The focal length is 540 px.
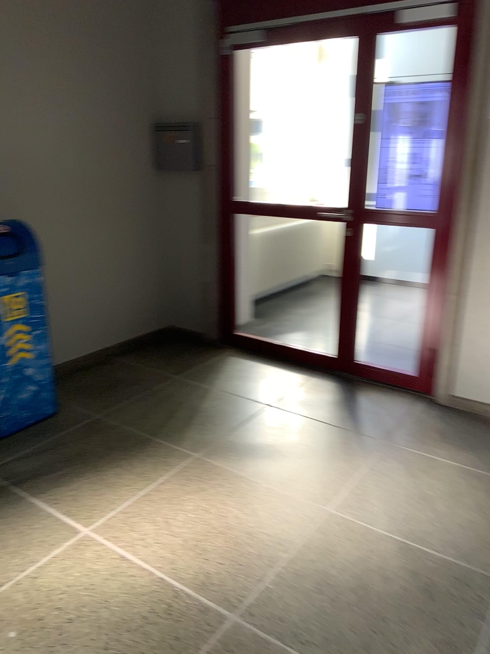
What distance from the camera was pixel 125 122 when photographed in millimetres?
3738

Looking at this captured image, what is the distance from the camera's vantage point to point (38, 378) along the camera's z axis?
2.92 m

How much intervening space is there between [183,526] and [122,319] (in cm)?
217

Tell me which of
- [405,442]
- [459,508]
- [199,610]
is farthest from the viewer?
[405,442]

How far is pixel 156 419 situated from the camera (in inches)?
120

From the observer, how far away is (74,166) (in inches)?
136

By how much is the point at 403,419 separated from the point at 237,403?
3.14ft

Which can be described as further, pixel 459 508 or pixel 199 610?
pixel 459 508

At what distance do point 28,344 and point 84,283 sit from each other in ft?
3.10

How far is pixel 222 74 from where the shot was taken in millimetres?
3664

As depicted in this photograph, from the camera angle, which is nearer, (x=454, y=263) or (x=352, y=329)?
(x=454, y=263)

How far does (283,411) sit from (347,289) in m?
0.92

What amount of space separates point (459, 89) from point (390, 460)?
6.34 ft

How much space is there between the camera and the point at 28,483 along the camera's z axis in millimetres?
2453

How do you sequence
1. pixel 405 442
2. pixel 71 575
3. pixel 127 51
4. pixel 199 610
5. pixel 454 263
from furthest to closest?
pixel 127 51
pixel 454 263
pixel 405 442
pixel 71 575
pixel 199 610

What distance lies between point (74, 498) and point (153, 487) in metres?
0.34

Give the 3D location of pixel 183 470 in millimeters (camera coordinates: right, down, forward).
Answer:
(-293, 682, 2561)

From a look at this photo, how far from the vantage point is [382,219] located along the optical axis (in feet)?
10.9

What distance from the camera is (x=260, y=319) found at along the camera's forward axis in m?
4.92

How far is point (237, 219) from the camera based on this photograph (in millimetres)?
4160

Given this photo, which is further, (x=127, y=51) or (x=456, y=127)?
(x=127, y=51)

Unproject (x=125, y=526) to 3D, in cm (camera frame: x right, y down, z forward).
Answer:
(-48, 80, 218)

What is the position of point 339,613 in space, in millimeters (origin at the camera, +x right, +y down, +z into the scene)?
(306, 944, 1785)
